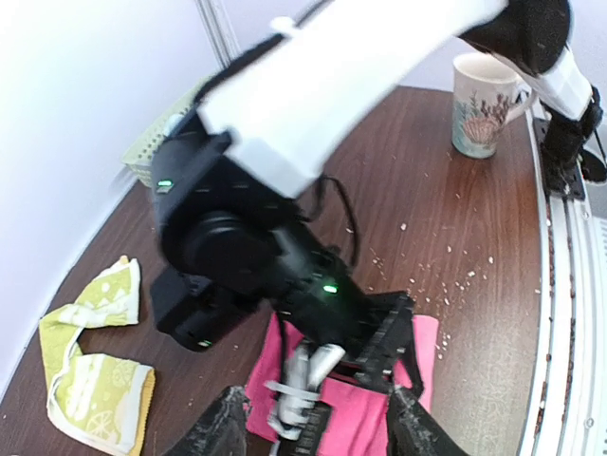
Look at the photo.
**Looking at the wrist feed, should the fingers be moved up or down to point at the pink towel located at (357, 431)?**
Down.

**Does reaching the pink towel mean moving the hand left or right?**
Right.

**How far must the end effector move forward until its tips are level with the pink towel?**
Approx. 3.8 in.

